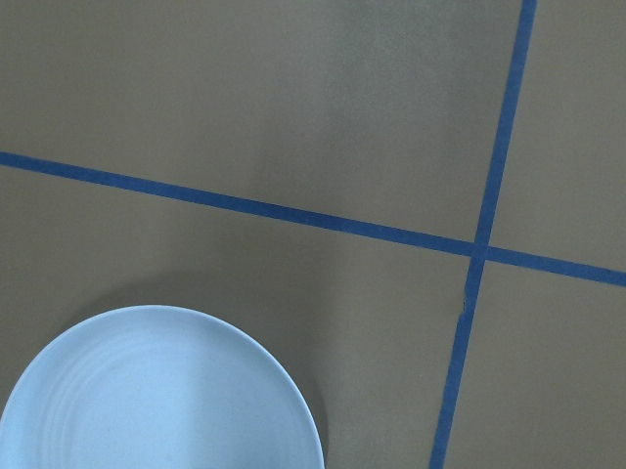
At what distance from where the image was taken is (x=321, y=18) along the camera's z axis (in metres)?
0.320

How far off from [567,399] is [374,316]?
0.143 m

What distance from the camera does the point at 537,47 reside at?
0.311 meters

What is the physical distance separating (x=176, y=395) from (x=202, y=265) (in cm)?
9.3

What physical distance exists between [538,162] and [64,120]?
34.0 cm

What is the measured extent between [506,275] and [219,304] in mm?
201

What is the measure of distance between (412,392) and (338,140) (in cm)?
18.4

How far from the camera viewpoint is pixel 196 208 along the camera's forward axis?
1.066ft

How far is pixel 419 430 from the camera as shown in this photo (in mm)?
314

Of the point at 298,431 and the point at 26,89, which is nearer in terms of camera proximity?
the point at 298,431

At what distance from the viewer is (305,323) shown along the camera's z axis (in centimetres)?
32.0

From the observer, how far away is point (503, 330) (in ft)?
1.020

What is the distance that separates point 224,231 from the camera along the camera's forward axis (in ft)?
1.062

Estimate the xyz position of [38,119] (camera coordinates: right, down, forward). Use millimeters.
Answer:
(-203, -84, 333)

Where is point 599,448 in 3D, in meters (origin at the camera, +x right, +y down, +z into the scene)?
(0.195, 0.148, 0.307)

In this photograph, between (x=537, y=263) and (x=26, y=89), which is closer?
(x=537, y=263)

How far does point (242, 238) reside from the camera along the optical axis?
1.060 feet

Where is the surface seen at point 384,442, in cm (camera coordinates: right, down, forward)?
(4.9, 14.6, 31.6)

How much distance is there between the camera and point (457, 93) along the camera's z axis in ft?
1.030
